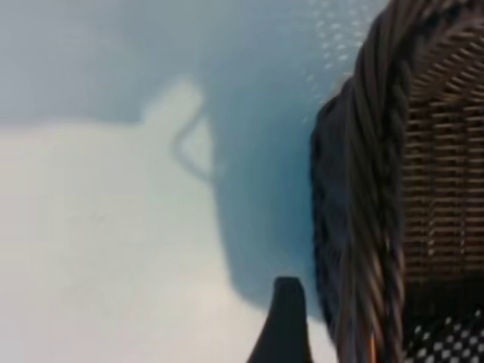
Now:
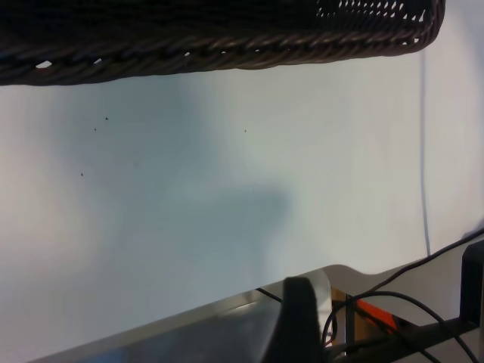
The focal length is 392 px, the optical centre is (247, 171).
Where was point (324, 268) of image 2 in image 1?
out of view
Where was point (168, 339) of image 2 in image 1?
out of view
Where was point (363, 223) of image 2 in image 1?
out of view
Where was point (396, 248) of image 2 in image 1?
out of view
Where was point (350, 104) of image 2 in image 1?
out of view
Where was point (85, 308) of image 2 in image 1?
out of view
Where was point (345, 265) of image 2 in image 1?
out of view
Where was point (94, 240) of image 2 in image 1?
out of view
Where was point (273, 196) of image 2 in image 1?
out of view
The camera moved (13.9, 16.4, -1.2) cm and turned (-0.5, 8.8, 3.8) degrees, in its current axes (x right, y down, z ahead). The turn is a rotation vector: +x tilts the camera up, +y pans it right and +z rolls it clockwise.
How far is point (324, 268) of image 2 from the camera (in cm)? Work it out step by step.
Same point in image 1: out of view, so can't triangulate
Depth by eye ≈ 41.1 cm
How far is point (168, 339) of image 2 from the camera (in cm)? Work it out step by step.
Same point in image 1: out of view, so can't triangulate
Depth by eye ≈ 35.3 cm
